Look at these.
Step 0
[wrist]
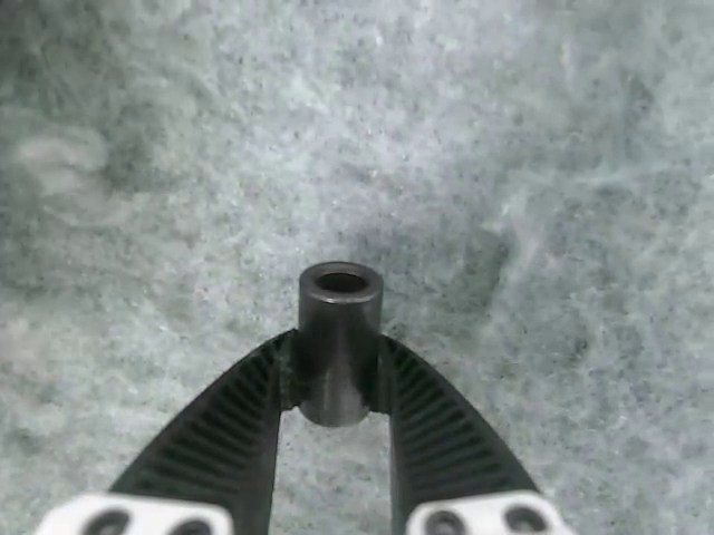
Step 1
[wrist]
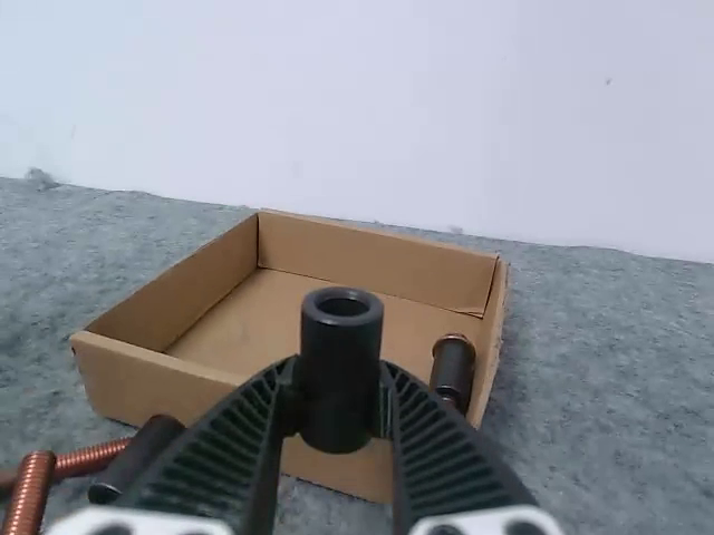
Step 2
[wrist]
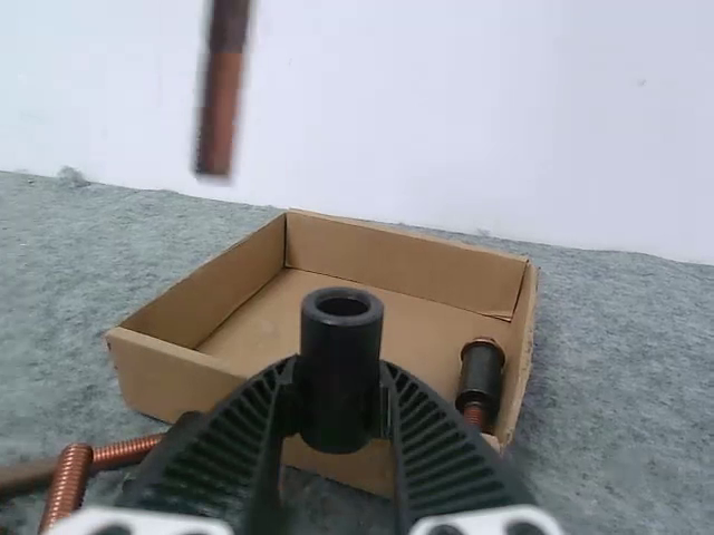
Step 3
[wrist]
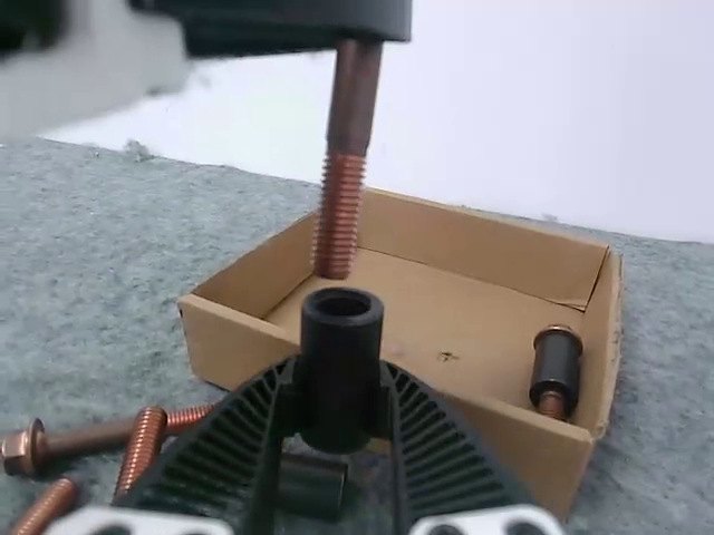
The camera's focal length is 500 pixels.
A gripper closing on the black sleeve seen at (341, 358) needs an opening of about 2 cm.
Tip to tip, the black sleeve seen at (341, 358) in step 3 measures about 4 cm.
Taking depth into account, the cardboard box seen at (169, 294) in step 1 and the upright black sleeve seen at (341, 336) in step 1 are 17 cm apart.
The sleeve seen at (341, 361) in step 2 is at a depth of 11 cm.
